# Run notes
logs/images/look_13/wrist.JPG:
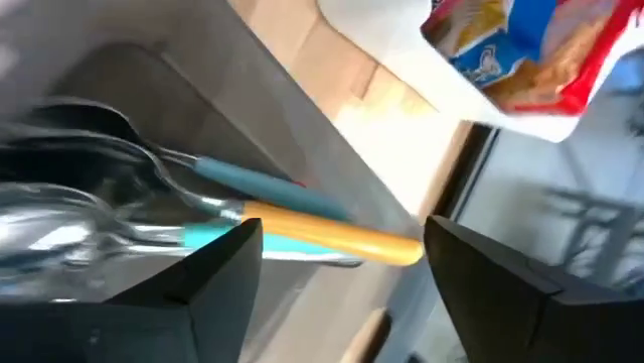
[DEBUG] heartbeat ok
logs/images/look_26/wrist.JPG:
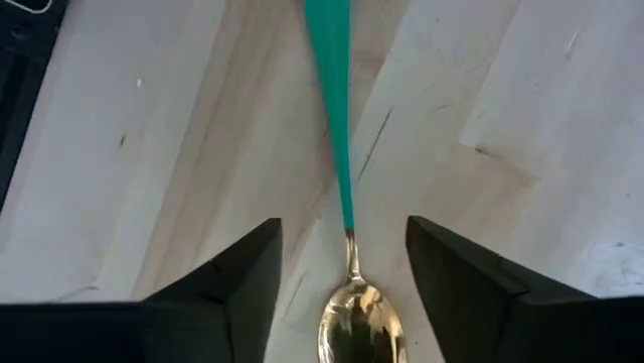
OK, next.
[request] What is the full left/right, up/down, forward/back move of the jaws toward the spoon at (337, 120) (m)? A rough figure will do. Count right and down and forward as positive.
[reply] [0.00, -0.03, 0.05]
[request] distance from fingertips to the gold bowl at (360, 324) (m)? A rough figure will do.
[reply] 0.06
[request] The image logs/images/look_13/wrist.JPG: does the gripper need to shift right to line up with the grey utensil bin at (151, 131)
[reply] no
